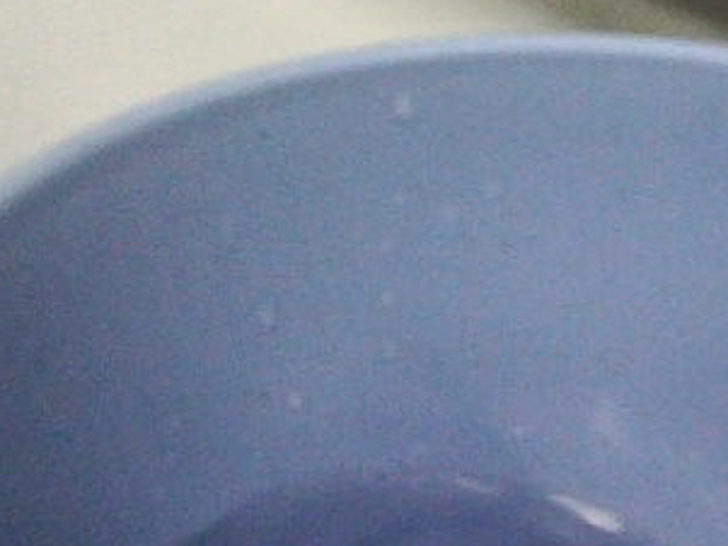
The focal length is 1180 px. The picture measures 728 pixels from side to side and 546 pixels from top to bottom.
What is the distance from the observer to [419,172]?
11.8cm

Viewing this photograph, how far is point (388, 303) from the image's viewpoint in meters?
0.120

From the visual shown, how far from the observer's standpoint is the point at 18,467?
0.321 feet

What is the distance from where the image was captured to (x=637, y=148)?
0.116 m

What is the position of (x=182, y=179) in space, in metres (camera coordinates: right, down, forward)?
(-0.016, -0.008, 0.110)

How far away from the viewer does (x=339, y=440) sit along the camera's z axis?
0.119m

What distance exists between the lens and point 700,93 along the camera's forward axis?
11.1cm

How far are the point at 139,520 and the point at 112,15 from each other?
0.532m

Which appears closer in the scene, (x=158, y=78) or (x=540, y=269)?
(x=540, y=269)

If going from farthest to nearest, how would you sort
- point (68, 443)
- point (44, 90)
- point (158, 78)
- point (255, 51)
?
point (44, 90), point (158, 78), point (255, 51), point (68, 443)

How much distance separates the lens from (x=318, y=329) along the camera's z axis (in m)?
0.118

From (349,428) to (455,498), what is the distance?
0.042 feet

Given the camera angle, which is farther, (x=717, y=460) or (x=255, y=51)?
(x=255, y=51)

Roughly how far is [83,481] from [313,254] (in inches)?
1.18

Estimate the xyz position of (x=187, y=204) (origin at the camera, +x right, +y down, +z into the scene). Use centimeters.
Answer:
(-1.6, -0.6, 11.0)

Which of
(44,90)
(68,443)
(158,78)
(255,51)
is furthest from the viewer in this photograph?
(44,90)

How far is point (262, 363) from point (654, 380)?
4.1 centimetres

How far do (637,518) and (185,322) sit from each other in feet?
0.168

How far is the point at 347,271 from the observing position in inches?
4.69

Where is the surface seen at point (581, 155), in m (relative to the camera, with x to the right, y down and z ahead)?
(0.022, -0.012, 0.117)

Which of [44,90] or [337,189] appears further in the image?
[44,90]

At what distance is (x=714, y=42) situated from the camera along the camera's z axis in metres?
0.412

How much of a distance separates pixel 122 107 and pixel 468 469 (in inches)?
20.27
